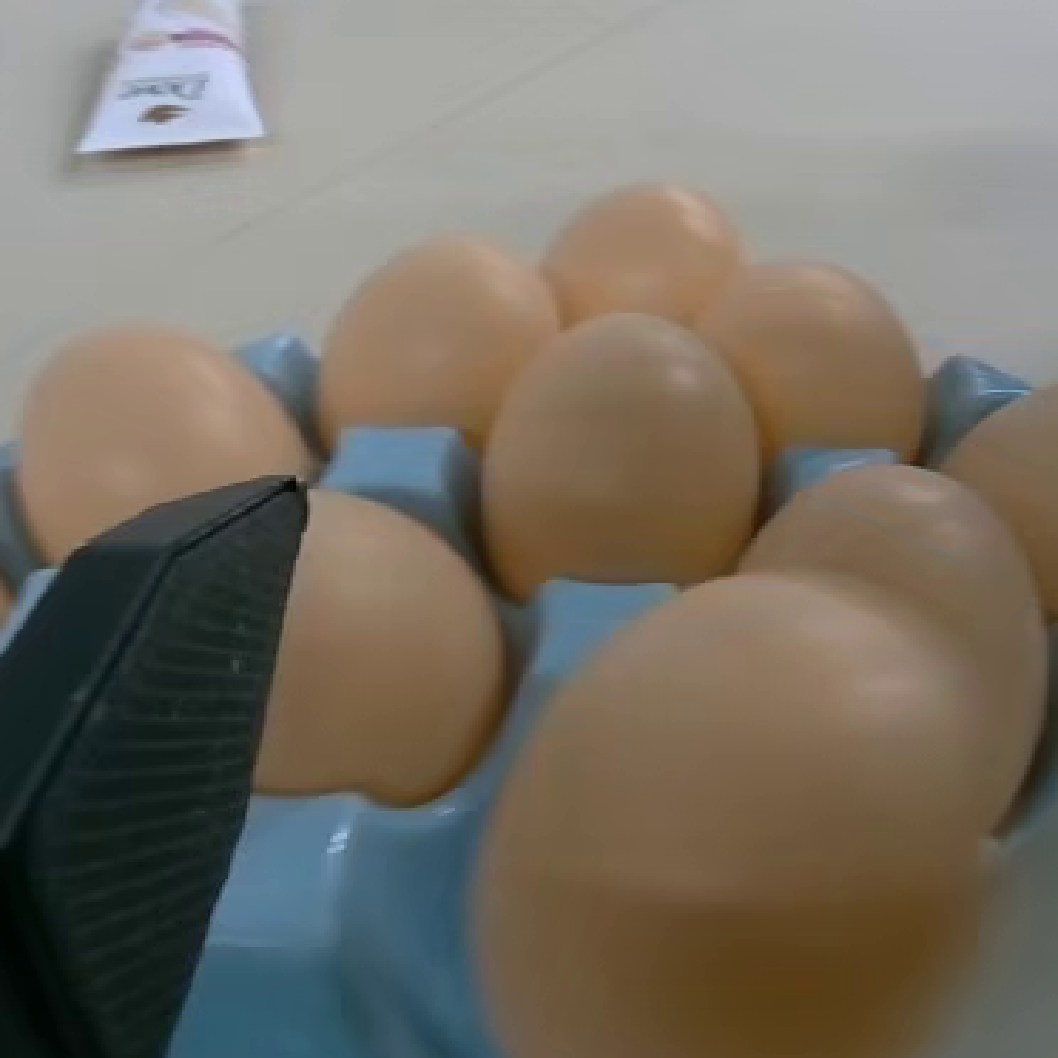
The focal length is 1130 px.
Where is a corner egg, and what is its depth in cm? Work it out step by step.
Position in the image: (624, 447)
Edge pixels: (483, 467), (754, 437)
Apparent size = sqrt((754 - 483)**2 + (467 - 437)**2) = 273 px
Actual size ~ 4.0 cm
Distance = focal length * actual size / apparent size = 1130 * 4.0 / 273 = 16.6 cm
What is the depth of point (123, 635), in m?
0.068
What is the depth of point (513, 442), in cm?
16.3
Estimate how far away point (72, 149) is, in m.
0.399
